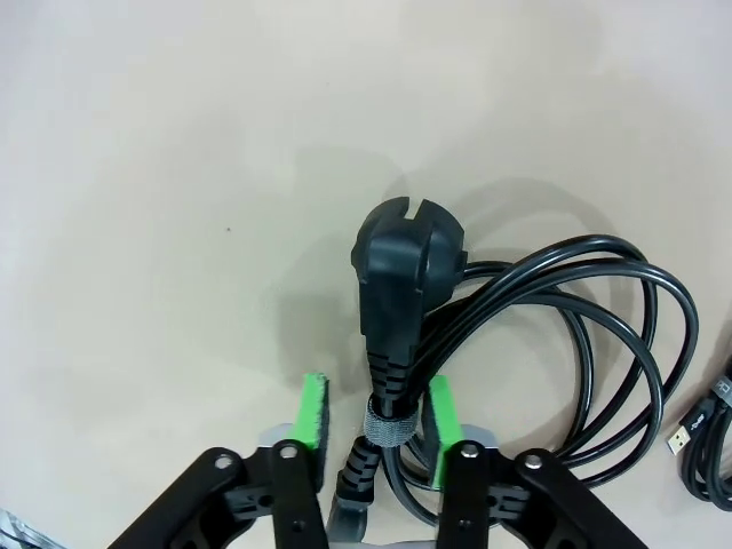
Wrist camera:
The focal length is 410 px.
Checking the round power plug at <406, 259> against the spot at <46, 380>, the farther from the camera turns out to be the spot at <46, 380>.
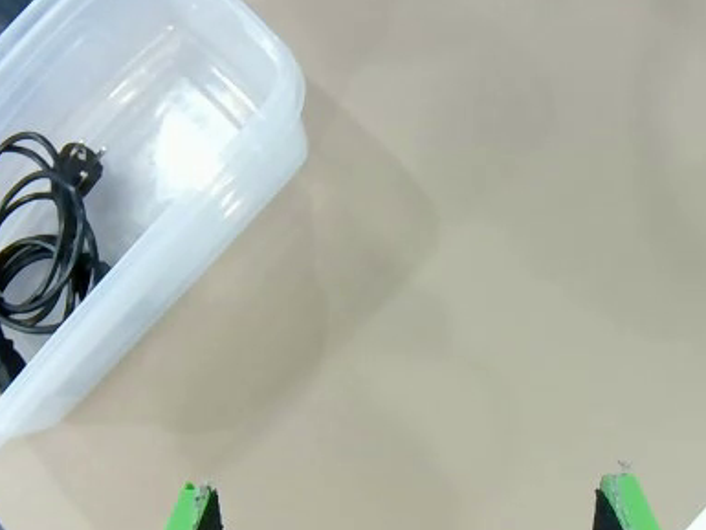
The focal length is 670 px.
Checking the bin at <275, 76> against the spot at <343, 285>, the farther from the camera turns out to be the spot at <343, 285>.
